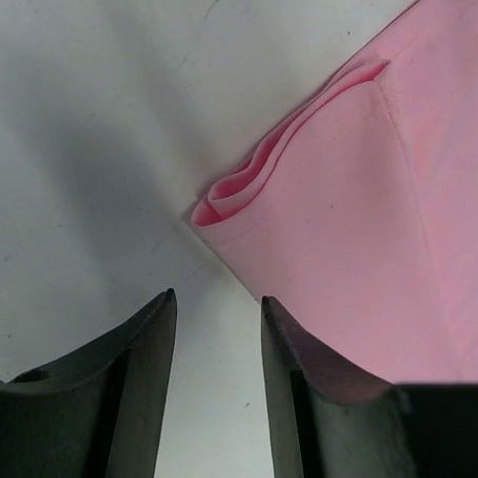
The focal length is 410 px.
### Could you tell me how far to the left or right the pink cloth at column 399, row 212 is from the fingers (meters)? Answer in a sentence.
The left/right displacement of the pink cloth at column 399, row 212 relative to the tool tip is 0.091 meters right.

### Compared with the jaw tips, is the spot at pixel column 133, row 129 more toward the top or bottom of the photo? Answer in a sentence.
The spot at pixel column 133, row 129 is closer to the top edge than the jaw tips.

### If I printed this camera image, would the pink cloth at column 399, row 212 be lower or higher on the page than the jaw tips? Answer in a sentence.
In the camera image, the pink cloth at column 399, row 212 appears higher than the jaw tips.

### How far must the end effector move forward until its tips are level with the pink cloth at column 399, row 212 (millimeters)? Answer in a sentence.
In the gripper's forward direction, the gap from the tips to the pink cloth at column 399, row 212 measures 72 millimeters.

